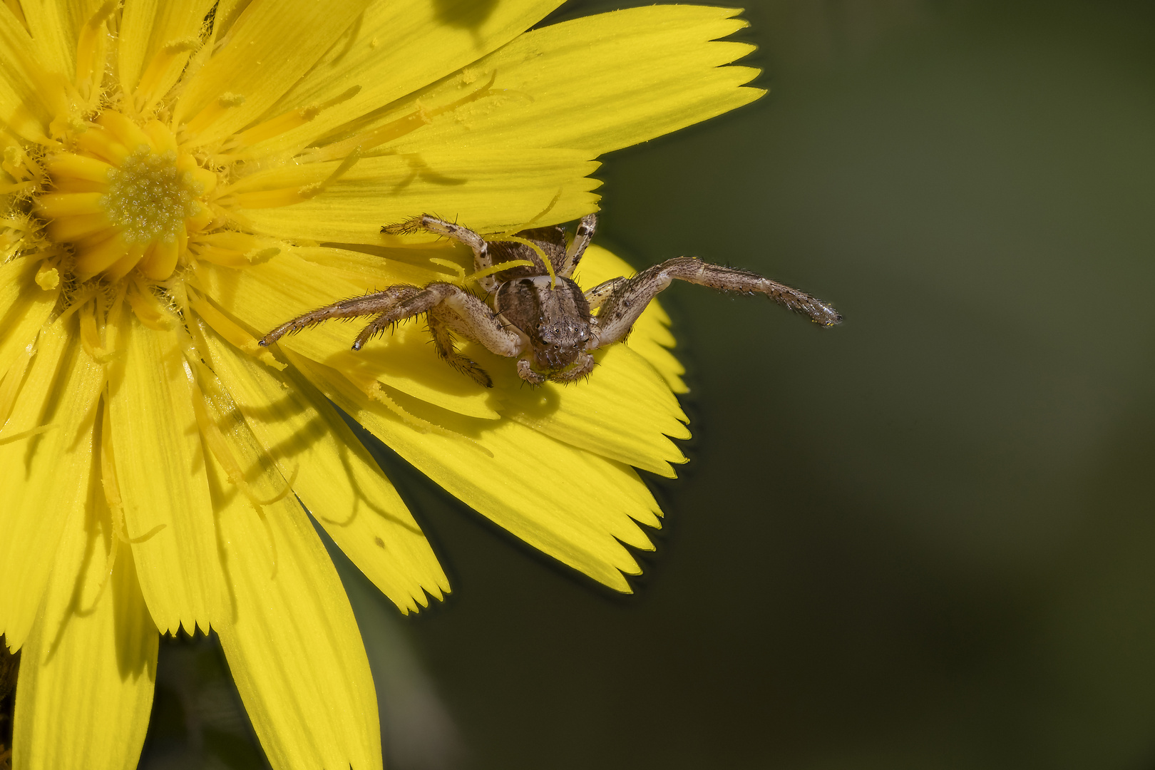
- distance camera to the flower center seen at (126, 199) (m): 0.02
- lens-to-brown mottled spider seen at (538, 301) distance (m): 0.02
